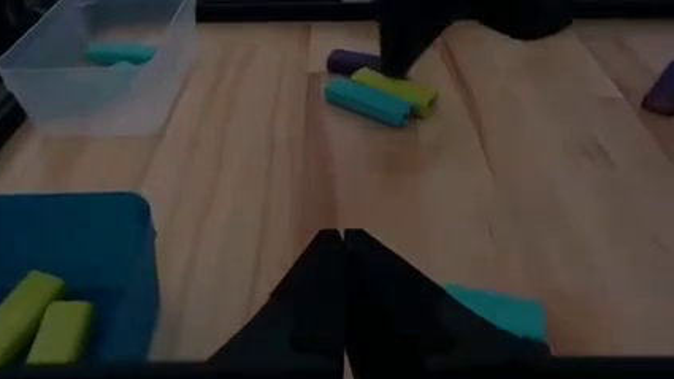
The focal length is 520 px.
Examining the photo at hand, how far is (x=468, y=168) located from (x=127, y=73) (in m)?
0.26

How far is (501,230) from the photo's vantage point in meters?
0.34

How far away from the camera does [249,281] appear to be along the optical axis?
304 mm

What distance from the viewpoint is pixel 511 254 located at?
32.5 centimetres

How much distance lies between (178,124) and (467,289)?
0.27 meters

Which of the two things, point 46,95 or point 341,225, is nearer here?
point 341,225

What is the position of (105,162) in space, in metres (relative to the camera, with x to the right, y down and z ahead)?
(-0.179, -0.021, 0.383)

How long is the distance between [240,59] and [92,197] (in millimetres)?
283

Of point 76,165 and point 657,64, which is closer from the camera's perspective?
point 76,165

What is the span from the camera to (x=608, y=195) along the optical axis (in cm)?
36.6

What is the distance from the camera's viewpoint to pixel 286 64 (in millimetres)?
500

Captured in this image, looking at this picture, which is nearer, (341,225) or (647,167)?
(341,225)

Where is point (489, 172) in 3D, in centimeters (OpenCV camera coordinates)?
(11.0, -1.3, 38.3)

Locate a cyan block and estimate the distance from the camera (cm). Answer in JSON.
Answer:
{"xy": [368, 103], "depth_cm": 42.7}

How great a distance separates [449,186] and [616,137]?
0.15 meters

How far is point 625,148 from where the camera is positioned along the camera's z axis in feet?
1.34

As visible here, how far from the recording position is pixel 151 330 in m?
0.27

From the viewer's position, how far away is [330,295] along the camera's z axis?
75 mm
